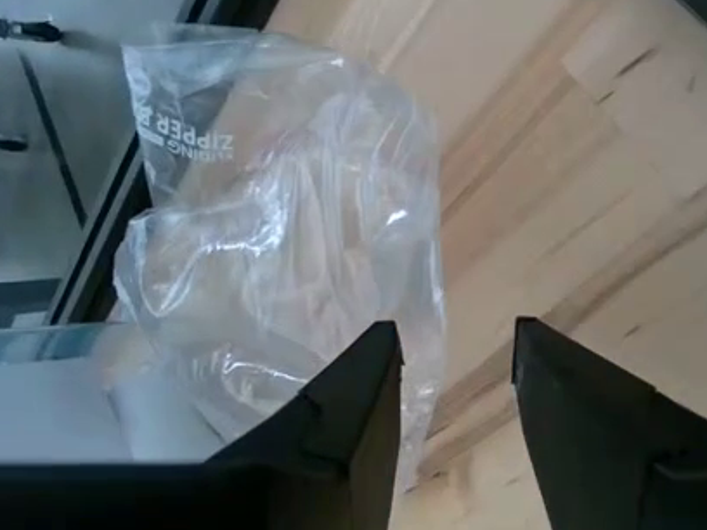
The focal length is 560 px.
### the surface at (311,212) vs the surface at (439,239), which is further away
[1] the surface at (439,239)
[2] the surface at (311,212)
2

### Which one is more distant from the lens: the surface at (373,167) or the surface at (543,189)?
[1] the surface at (543,189)
[2] the surface at (373,167)
2

### In terms of depth, which comes first from the camera: the surface at (664,303) or the surface at (37,123)?
[1] the surface at (37,123)
[2] the surface at (664,303)
2

### Compute the depth of the surface at (527,168) in camera coordinates.
[1] 43 in
[2] 5 in
[3] 21 in
[4] 10 in
2

